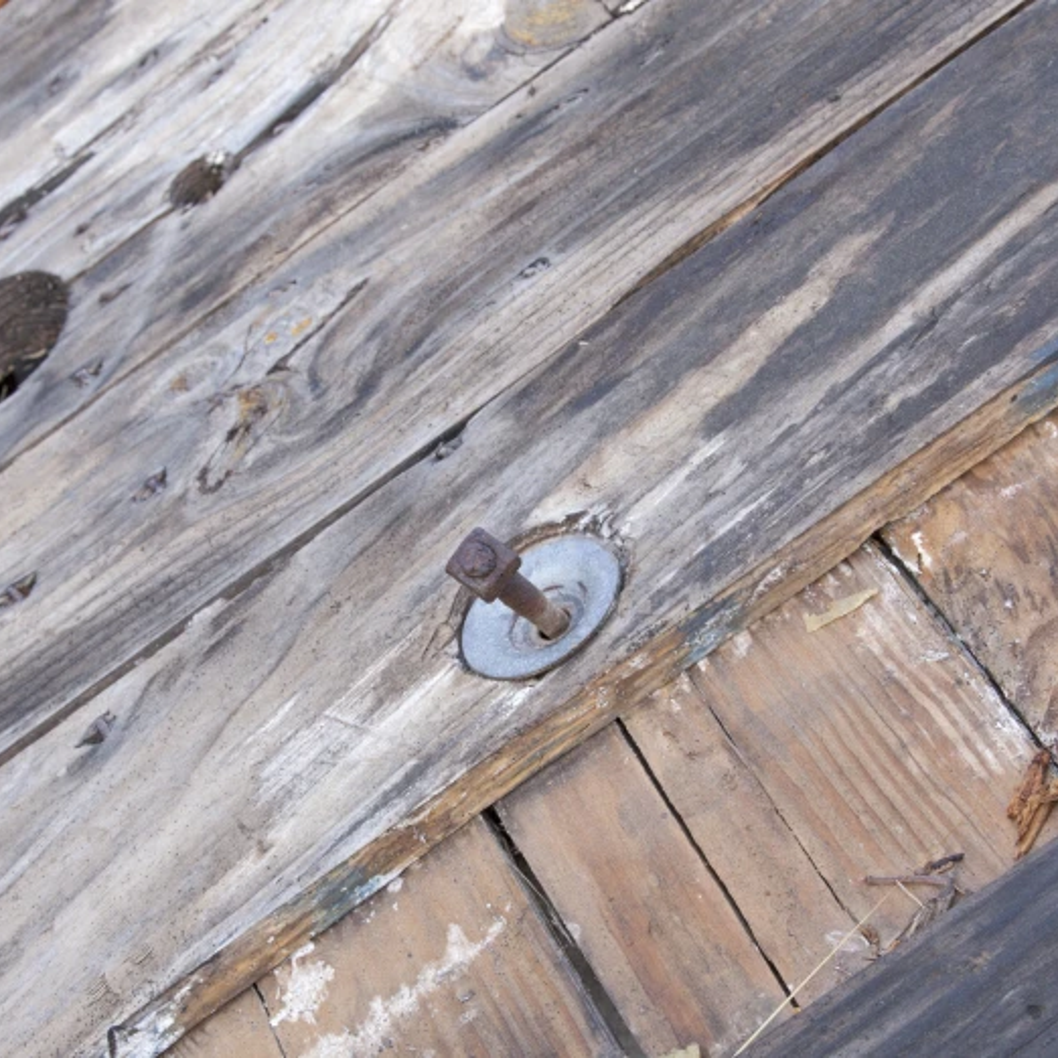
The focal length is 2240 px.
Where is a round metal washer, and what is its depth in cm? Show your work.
Location: (566, 588)
Edge pixels: (473, 669), (613, 552)
Size in pixels = sqrt((613 - 473)^2 + (669 - 552)^2) = 182 px
Physical size ≈ 6.9 cm
Depth = focal length * physical size / size in pixels = 2240 * 6.9 / 182 = 84.9 cm
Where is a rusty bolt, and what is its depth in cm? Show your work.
Location: (503, 582)
Edge pixels: (461, 546), (564, 631)
Size in pixels = sqrt((564 - 461)^2 + (631 - 546)^2) = 134 px
Physical size ≈ 4.7 cm
Depth = focal length * physical size / size in pixels = 2240 * 4.7 / 134 = 78.6 cm
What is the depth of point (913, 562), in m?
0.820
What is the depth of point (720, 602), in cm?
81.3
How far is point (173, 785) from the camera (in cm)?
85.9
